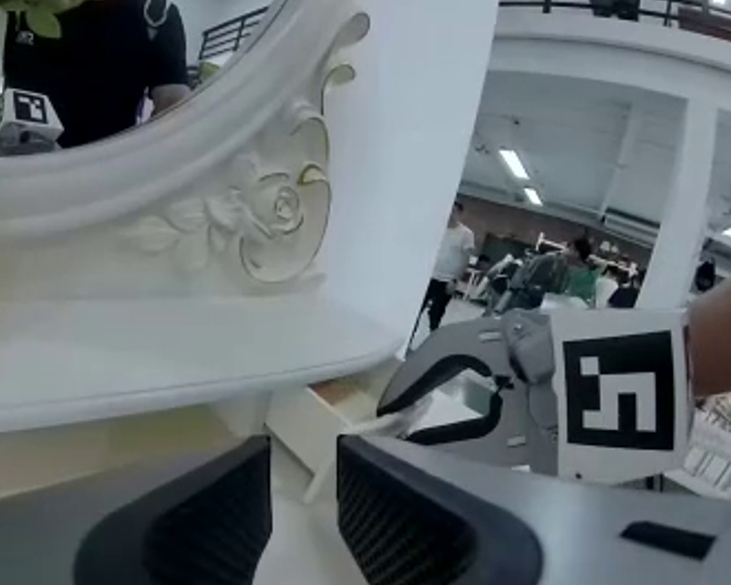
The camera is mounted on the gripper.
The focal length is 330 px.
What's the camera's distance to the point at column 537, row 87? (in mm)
About 2516 millimetres from the camera.
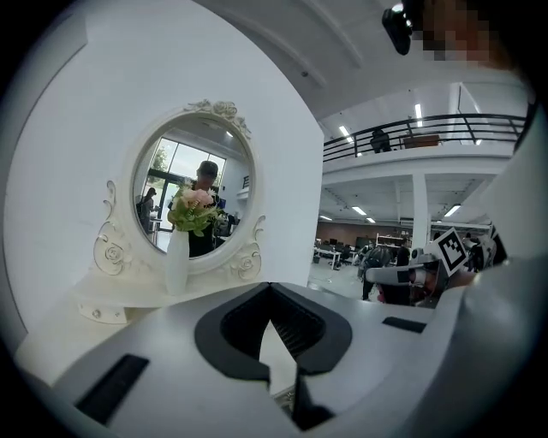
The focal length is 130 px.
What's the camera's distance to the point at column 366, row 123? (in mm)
About 3519 millimetres from the camera.
